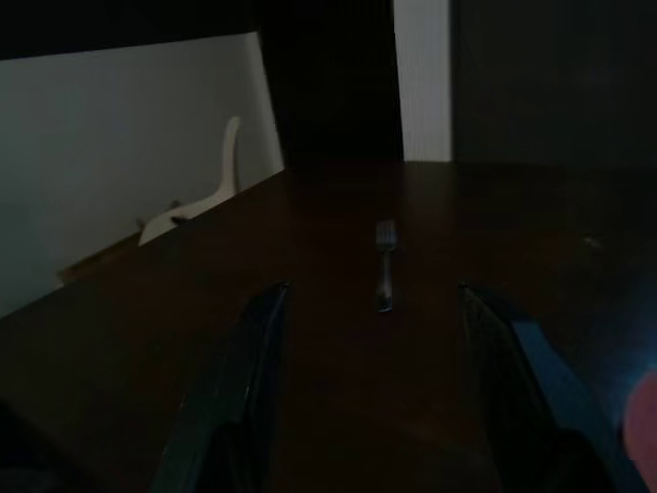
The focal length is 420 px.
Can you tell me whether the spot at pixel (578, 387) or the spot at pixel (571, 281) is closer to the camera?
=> the spot at pixel (578, 387)
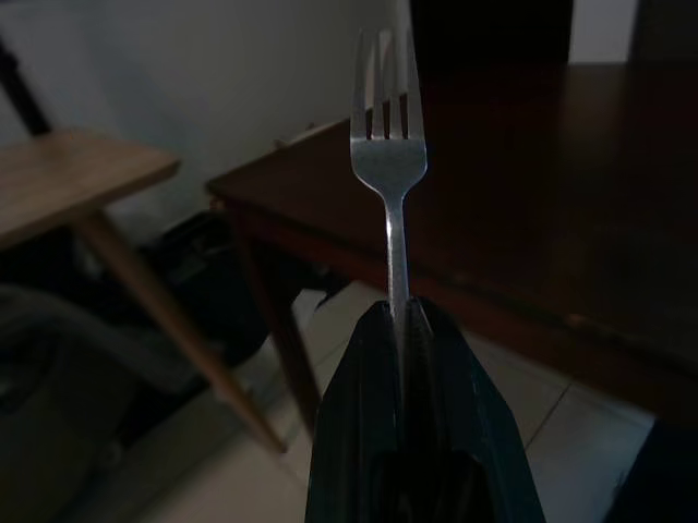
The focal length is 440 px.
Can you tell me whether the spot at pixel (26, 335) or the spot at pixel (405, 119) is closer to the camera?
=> the spot at pixel (405, 119)
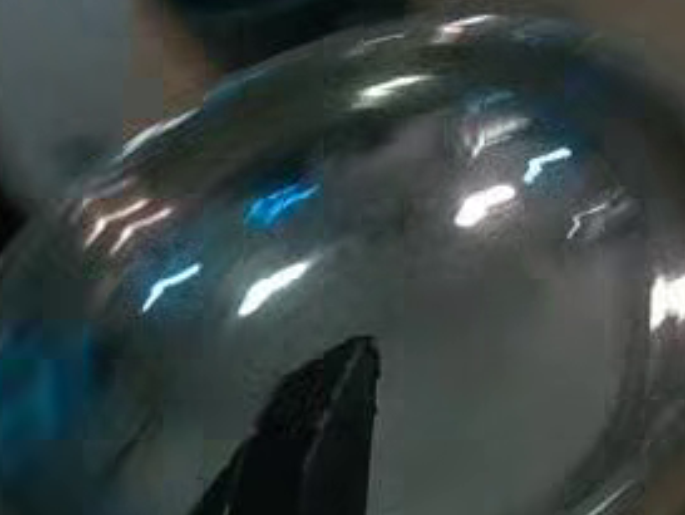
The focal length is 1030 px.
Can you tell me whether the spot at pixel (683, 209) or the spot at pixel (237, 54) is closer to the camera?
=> the spot at pixel (683, 209)
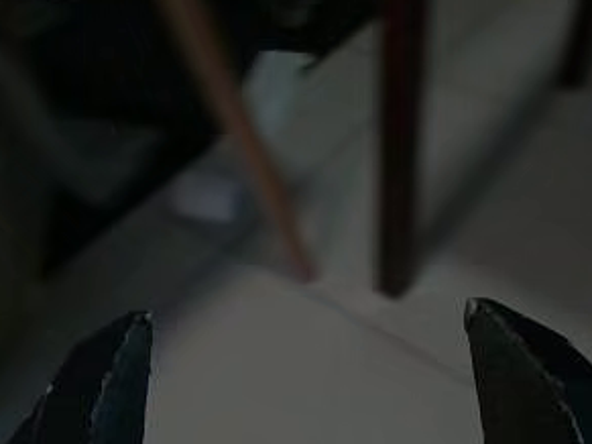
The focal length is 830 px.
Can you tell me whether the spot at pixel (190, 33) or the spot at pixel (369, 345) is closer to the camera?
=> the spot at pixel (190, 33)
